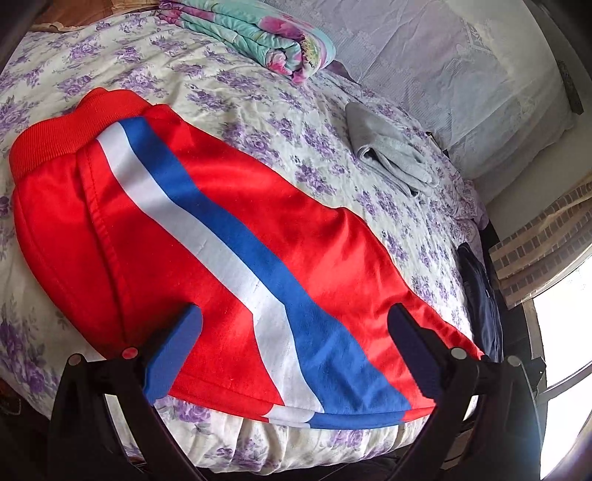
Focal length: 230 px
viewer distance to point (236,249) = 5.1 in
point (317,204) camera range = 7.8 in
point (217,299) camera distance = 4.4 in
closer to camera (point (239,274) vs point (212,389)) = point (212,389)
distance from camera to point (391,205) = 14.9 in
distance camera to point (303,271) = 6.5 in
estimated 3D distance, point (239,274) to point (391,205) = 13.1 in
